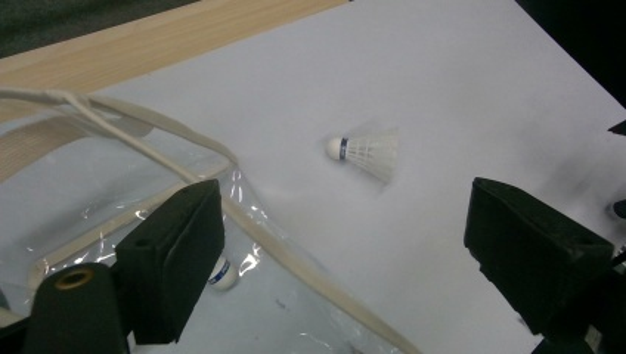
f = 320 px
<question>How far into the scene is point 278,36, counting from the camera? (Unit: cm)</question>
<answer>43.2 centimeters</answer>
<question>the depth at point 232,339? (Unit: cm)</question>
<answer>29.8 centimeters</answer>
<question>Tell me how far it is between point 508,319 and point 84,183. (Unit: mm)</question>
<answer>475 millimeters</answer>
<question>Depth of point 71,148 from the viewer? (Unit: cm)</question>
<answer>32.9 centimeters</answer>
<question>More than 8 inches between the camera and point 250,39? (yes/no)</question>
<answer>yes</answer>
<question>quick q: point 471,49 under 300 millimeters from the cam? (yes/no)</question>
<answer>no</answer>
